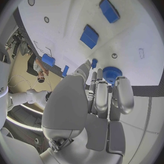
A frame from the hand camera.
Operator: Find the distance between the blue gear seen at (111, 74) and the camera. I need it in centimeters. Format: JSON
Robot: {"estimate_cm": 11.2}
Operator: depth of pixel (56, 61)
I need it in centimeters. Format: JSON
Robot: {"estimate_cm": 21.6}
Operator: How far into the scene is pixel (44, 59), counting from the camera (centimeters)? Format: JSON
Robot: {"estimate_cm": 18.0}
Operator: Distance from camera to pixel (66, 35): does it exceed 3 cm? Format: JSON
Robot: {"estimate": true}
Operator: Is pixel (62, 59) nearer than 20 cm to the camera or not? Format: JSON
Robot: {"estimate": true}
